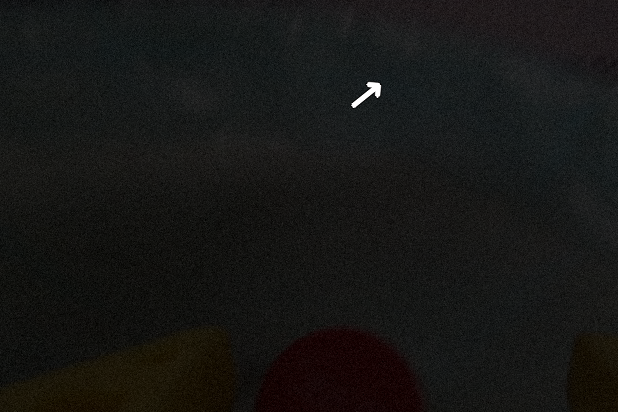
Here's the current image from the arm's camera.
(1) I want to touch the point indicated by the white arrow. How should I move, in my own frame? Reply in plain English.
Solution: In the tool frame, the point indicated by the white arrow is offset from the fingertips by 0.5 centimetres to the left, 3.4 centimetres up and 3.6 centimetres forward.
